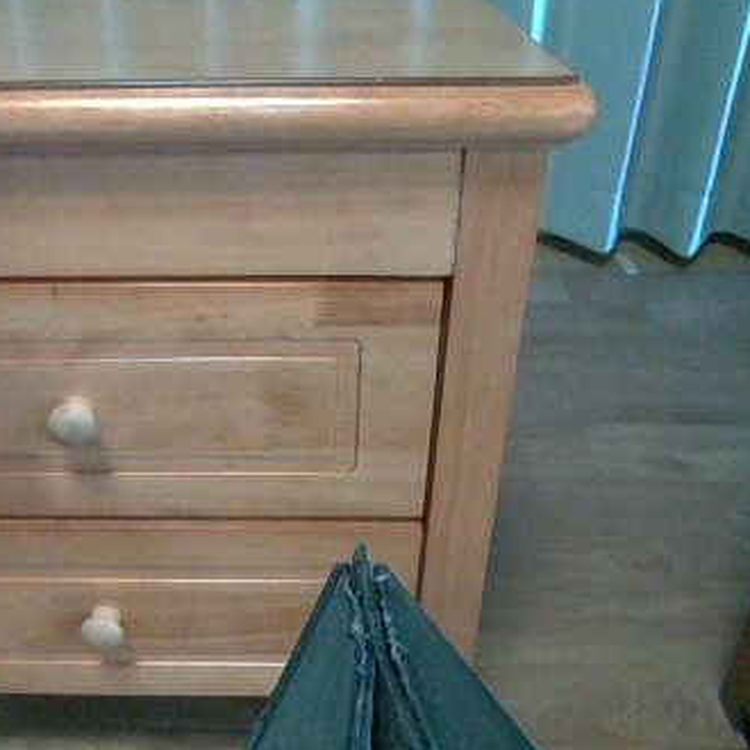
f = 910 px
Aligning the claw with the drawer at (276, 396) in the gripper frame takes 0.4 centimeters left and 16.8 centimeters down.
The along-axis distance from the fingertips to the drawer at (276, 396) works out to 32.3 centimeters.
